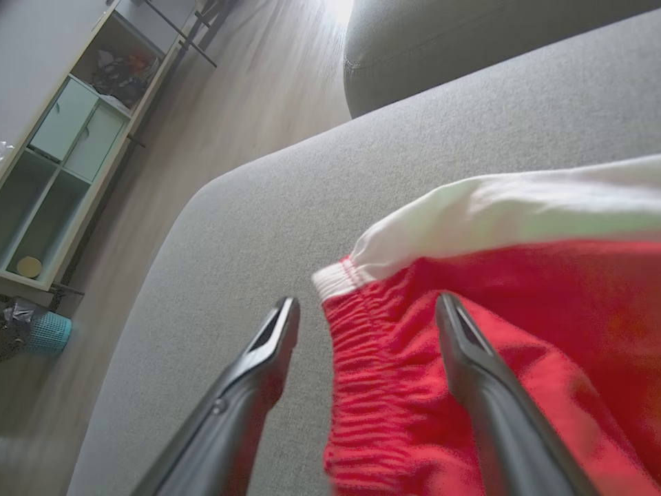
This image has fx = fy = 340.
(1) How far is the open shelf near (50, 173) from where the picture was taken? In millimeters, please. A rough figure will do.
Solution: 1683
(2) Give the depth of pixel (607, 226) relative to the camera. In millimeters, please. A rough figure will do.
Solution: 118
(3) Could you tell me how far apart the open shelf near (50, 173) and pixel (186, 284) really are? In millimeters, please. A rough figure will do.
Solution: 1799
